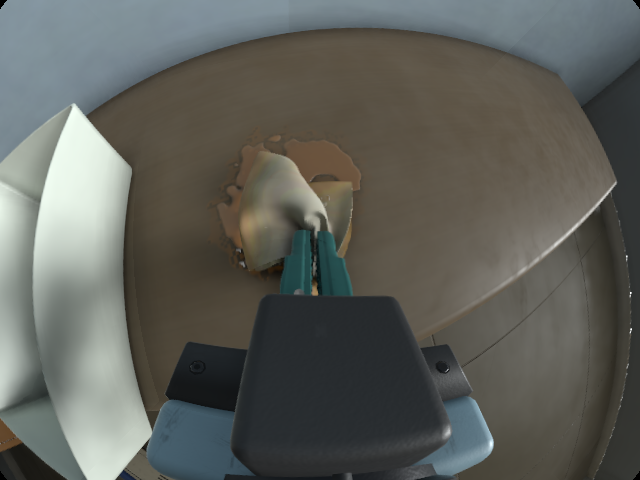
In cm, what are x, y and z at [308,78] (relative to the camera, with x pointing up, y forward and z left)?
(17.0, 21.0, 1.2)

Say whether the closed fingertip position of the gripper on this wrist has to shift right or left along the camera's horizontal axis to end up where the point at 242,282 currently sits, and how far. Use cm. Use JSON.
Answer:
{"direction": "left", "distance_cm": 5.2}

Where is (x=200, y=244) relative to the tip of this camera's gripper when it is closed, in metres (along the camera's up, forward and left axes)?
(-0.003, 0.001, 0.088)

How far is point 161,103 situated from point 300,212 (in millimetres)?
217

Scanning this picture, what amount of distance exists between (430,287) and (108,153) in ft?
0.95

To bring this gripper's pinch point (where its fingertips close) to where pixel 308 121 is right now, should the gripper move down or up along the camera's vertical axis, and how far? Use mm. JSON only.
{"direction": "up", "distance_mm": 108}

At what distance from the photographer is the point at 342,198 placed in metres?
0.18

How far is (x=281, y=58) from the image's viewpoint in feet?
0.71

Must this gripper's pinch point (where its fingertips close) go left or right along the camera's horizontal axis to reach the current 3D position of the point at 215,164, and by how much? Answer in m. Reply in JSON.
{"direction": "left", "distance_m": 0.084}

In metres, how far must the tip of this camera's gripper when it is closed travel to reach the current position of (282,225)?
0.03

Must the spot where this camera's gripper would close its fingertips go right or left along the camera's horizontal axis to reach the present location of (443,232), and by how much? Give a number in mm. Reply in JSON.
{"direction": "right", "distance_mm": 111}

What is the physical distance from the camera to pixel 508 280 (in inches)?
7.18

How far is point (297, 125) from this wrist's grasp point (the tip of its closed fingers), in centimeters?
10.8

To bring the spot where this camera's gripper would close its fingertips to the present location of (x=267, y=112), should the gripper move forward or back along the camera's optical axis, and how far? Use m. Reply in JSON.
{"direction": "forward", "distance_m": 0.029}

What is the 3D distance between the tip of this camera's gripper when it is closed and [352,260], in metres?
0.03

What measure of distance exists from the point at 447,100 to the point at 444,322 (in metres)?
0.24

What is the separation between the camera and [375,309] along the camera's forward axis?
0.05 metres

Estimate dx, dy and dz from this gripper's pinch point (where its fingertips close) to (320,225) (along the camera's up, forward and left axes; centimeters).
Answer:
(1.1, 0.1, -0.5)

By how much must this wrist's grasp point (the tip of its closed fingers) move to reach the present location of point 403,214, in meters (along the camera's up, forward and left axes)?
(0.022, 0.017, -0.073)

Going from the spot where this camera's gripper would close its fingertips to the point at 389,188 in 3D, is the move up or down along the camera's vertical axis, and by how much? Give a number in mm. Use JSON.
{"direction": "up", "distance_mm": 44}
